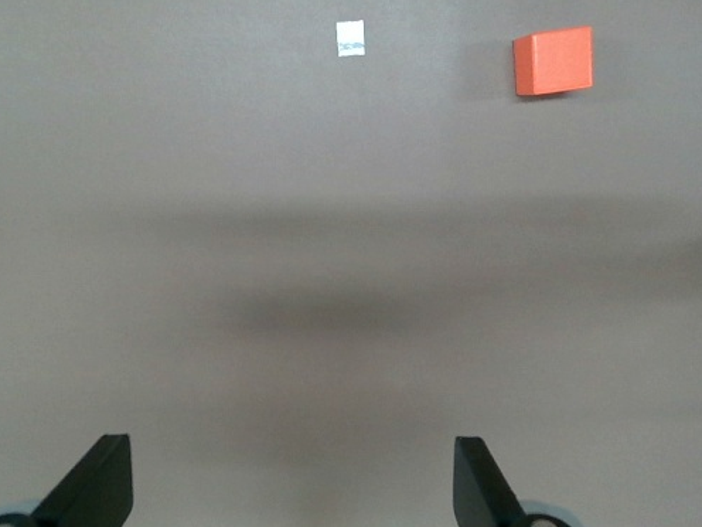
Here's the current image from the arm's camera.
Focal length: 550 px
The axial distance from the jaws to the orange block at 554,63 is 30.3 cm.
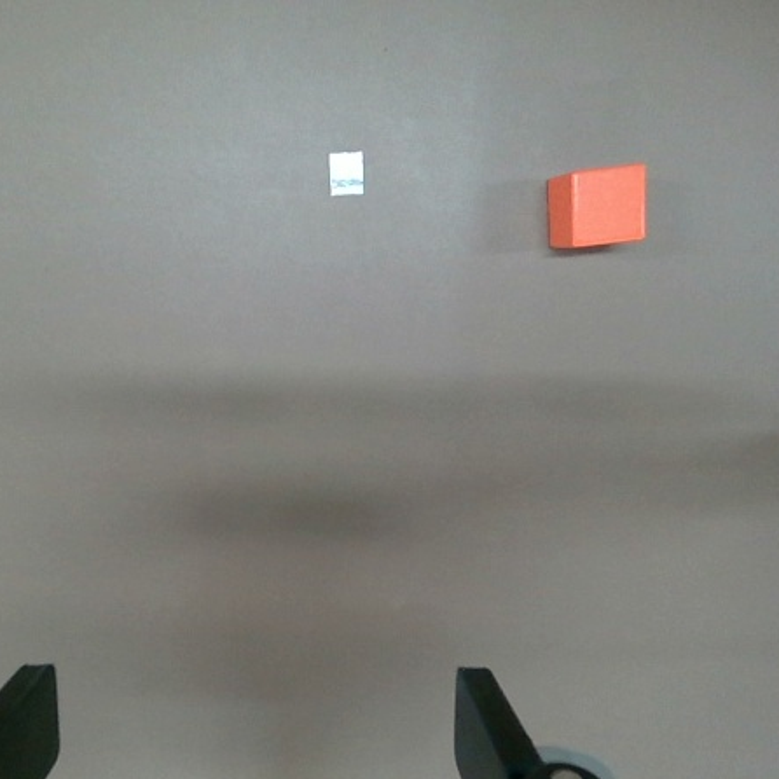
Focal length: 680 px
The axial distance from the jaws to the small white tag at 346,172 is 34.1 cm.
